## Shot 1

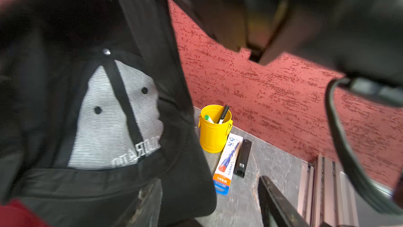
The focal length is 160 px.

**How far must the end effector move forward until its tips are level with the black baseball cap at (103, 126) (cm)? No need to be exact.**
about 10 cm

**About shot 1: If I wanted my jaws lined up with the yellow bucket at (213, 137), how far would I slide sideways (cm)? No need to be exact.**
right by 1 cm

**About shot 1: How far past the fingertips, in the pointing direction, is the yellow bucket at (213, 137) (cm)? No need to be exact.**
about 31 cm

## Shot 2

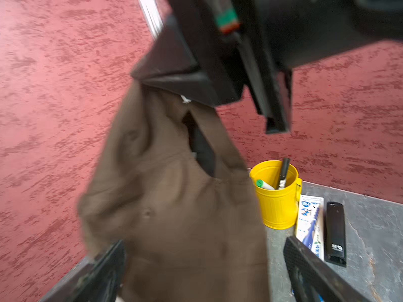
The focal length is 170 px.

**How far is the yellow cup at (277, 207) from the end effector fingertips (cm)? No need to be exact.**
about 31 cm

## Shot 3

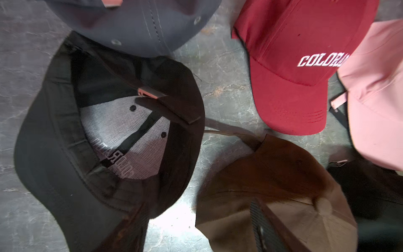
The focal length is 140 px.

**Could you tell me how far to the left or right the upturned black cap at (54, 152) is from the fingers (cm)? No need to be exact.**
left by 16 cm

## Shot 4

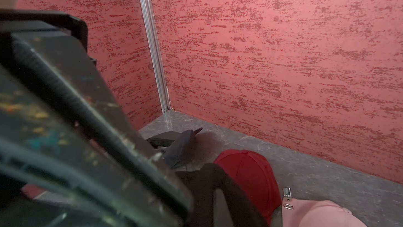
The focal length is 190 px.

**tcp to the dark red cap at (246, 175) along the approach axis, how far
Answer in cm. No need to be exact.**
about 25 cm

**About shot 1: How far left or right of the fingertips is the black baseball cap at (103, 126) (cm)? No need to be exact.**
left by 14 cm

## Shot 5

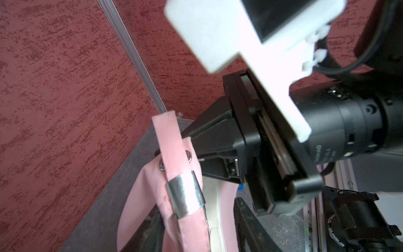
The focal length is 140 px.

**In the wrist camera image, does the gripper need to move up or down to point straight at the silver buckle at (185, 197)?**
up

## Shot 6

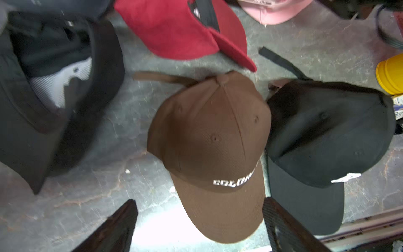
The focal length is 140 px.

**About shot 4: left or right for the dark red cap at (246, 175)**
right

